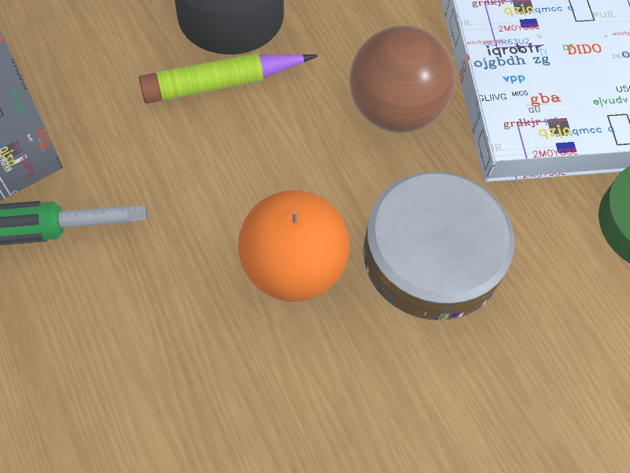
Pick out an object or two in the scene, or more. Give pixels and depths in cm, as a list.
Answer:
- ball (402,79): 47.5 cm
- marker (215,75): 52.5 cm
- can (437,245): 45.3 cm

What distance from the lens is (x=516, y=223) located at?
0.502 m

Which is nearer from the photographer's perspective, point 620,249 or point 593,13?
point 620,249

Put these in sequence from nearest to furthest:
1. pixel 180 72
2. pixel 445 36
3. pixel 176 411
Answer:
pixel 176 411, pixel 180 72, pixel 445 36

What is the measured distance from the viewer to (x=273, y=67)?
0.535m

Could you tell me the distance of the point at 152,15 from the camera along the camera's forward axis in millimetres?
568

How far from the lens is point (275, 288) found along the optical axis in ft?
1.433

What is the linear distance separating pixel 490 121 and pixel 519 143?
2.4 centimetres

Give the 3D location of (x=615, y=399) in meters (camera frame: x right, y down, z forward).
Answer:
(0.170, 0.092, 0.452)

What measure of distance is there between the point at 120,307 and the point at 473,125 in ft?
0.832

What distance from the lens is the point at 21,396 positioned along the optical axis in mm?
440

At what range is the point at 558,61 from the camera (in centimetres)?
53.0

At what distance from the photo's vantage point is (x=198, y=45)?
0.556 metres

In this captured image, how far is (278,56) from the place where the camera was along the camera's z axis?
21.12 inches

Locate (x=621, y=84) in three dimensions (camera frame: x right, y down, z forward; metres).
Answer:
(0.200, -0.099, 0.523)

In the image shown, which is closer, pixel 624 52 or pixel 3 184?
pixel 3 184

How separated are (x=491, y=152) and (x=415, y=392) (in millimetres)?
156

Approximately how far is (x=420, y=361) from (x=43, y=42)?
1.100 ft
